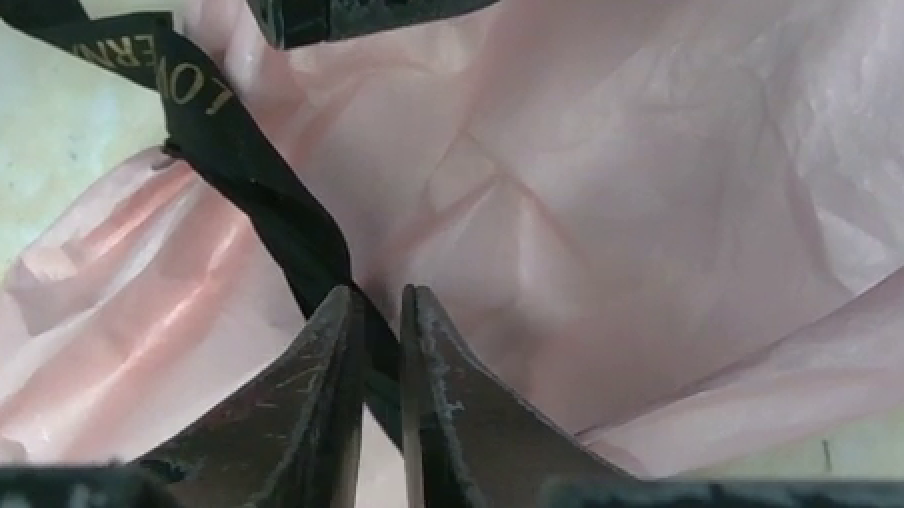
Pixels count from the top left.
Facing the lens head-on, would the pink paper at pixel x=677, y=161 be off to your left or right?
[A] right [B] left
B
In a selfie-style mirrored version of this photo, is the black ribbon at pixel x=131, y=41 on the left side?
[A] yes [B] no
B
